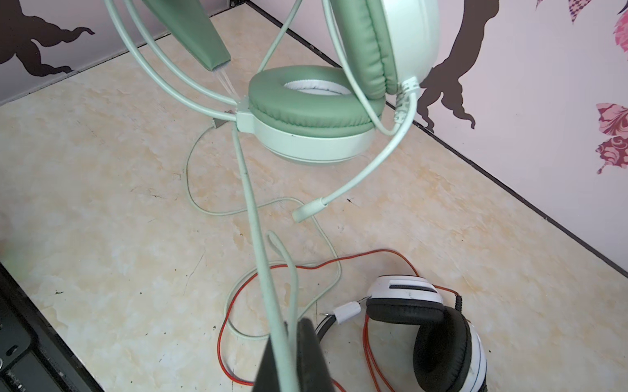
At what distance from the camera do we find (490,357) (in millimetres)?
465

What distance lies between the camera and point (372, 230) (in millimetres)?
506

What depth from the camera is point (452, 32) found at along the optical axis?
1.872ft

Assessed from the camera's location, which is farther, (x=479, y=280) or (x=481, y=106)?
(x=481, y=106)

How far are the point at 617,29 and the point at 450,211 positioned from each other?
0.36 m

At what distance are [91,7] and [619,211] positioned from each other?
1.13 metres

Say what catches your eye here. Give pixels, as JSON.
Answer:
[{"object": "mint microphone boom", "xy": [310, 209]}]

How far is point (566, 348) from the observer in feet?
1.69

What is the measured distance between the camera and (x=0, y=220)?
0.34 meters

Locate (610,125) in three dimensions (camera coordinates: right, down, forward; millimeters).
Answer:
(537, -124, 543)

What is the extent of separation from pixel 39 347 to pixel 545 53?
86.9cm

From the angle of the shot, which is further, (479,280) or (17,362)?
(479,280)

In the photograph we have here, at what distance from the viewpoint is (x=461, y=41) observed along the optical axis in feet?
1.87

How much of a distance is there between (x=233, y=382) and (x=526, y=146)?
2.303 ft

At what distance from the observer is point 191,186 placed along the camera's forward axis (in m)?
0.44

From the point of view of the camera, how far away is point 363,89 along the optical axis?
18.2 cm

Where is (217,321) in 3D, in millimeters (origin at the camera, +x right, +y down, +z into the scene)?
(-130, 156, 370)

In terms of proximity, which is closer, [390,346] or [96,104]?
[390,346]
